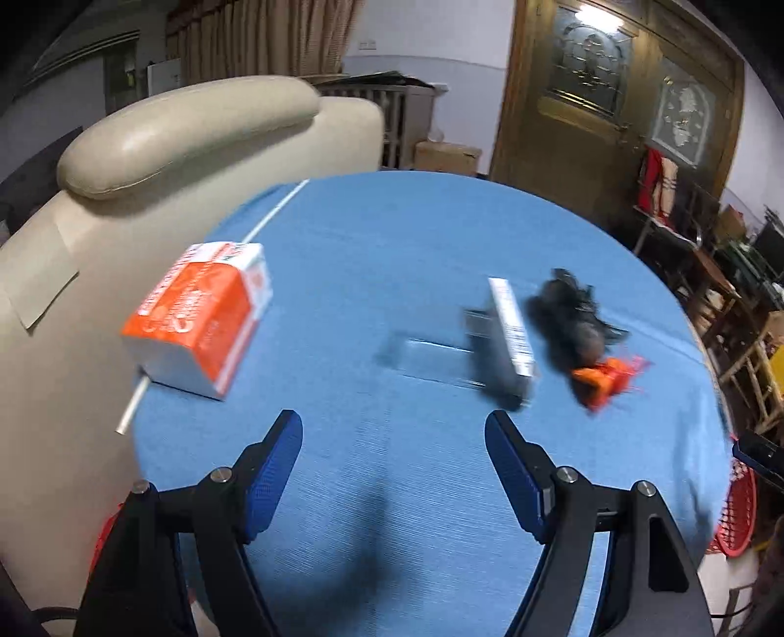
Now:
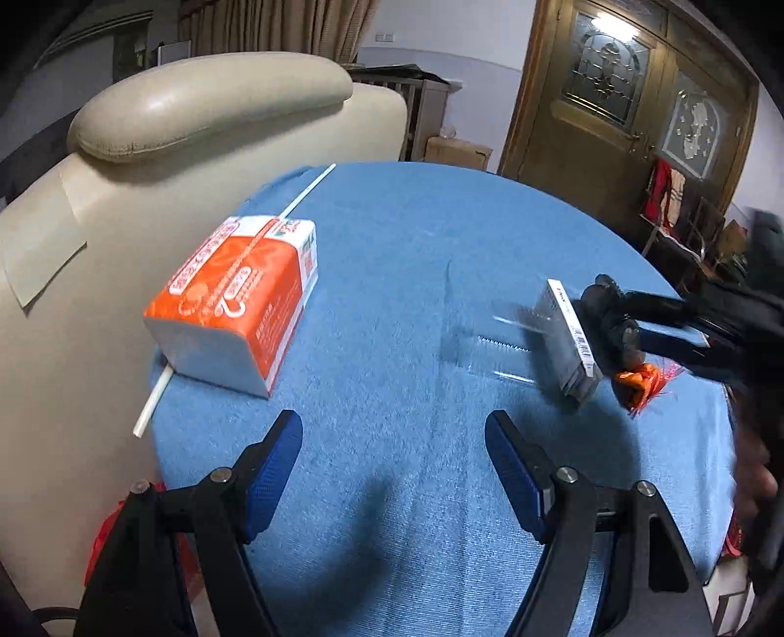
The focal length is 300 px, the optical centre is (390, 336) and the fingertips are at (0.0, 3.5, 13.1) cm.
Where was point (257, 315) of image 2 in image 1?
[201, 331]
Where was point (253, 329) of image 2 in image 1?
[197, 342]
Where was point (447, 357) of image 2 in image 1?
[384, 361]
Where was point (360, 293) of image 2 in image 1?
[308, 304]
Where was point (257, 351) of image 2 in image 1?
[203, 360]
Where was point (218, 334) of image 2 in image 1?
[172, 348]
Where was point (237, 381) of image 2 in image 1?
[195, 386]
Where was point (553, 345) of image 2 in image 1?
[496, 344]
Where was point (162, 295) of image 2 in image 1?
[134, 316]
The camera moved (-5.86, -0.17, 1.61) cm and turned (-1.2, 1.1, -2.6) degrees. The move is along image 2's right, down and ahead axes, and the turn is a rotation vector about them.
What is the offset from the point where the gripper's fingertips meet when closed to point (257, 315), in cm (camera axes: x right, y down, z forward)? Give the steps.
In image 1: (201, 331)
Lens distortion: too large to triangulate
Depth by eye ≈ 16.2 cm
Right of the camera ≈ -7.7 cm
Down from the camera ≈ -1.2 cm
Offset = (right, down, depth) - fingertips = (-7.7, -1.2, 16.2) - (0.0, 3.5, 13.1) = (-7.7, -4.7, 3.1) cm
Would the fingertips close on that exact spot? no
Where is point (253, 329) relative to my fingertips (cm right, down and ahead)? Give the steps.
In image 1: (197, 342)
Lens distortion: too large to triangulate
Depth by eye ≈ 15.9 cm
Right of the camera ≈ -7.8 cm
Down from the camera ≈ -0.4 cm
Offset = (right, down, depth) - fingertips = (-7.8, -0.4, 15.9) - (0.0, 3.5, 13.1) = (-7.8, -3.9, 2.8) cm
Would the fingertips close on that exact spot? no
